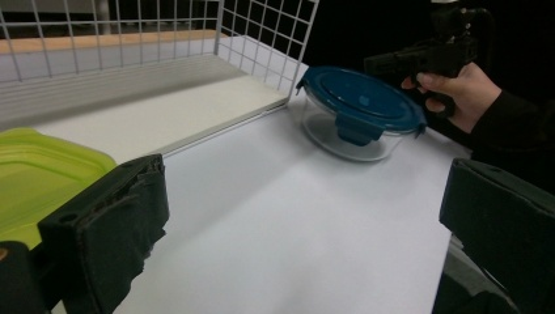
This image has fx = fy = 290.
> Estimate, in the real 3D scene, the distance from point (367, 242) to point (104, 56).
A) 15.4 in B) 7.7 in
A) 15.4 in
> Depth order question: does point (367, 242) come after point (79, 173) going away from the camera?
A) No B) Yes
B) Yes
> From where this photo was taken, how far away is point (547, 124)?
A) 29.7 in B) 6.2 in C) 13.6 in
C) 13.6 in
